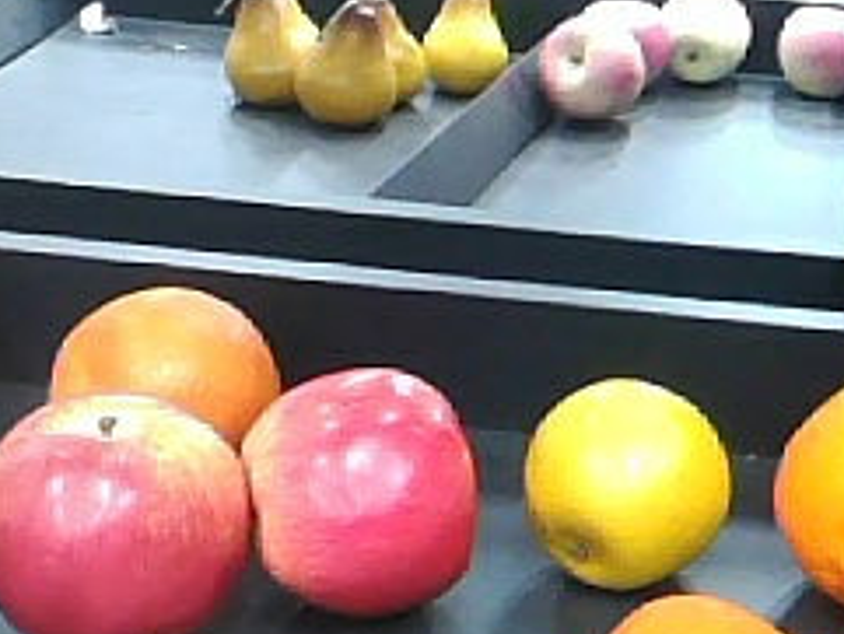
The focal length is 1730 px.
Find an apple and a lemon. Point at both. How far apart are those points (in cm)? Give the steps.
Apple: at (106, 499), depth ≈ 59.3 cm
Lemon: at (628, 471), depth ≈ 67.0 cm
Offset across the image ≈ 17.9 cm
Depth offset = 67.0 - 59.3 = 7.7 cm
Distance = √(offset across the image² + depth offset²) = √(17.9² + 7.7²) = 19.5 cm
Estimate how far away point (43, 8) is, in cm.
155.4
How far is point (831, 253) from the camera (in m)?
0.91
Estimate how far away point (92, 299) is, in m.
0.84
